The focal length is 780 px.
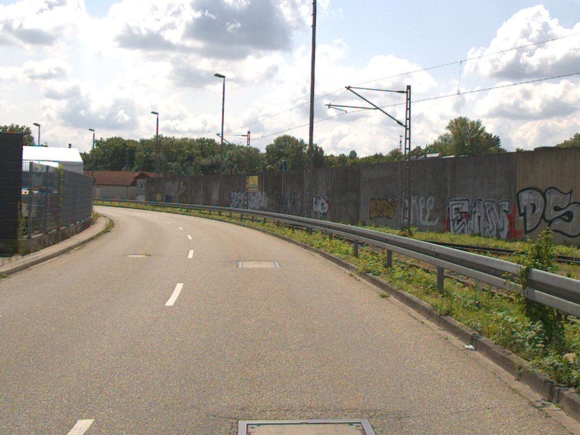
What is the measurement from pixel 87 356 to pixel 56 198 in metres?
17.4

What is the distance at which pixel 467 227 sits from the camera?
40.1 metres

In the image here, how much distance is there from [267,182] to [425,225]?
32645 mm

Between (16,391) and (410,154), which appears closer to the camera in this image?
(16,391)

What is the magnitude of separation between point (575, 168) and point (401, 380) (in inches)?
1097

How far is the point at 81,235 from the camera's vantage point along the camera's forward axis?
98.6 ft

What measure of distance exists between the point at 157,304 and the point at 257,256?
9.65 meters

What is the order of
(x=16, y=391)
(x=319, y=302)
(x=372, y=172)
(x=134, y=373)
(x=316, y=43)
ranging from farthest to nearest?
(x=372, y=172), (x=316, y=43), (x=319, y=302), (x=134, y=373), (x=16, y=391)

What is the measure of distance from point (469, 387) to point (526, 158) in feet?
101

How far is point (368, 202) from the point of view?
171 ft

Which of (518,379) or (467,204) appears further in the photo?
(467,204)

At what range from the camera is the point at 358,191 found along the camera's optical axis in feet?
176

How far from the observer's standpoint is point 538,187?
34635 millimetres

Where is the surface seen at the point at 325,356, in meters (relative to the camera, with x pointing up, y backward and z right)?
(-1.31, -7.77, 0.36)

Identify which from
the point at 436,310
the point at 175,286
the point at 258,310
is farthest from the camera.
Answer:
the point at 175,286

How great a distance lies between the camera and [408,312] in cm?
1072

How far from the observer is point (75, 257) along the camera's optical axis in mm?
20421

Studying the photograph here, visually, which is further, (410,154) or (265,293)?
(410,154)

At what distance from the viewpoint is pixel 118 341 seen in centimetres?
864

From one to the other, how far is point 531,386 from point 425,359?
1256 mm

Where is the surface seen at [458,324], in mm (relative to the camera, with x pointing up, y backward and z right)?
(-1191, -9055, 1964)

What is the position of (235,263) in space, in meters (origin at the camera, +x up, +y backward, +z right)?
(-1.07, -19.05, -1.32)

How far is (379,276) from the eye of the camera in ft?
48.3
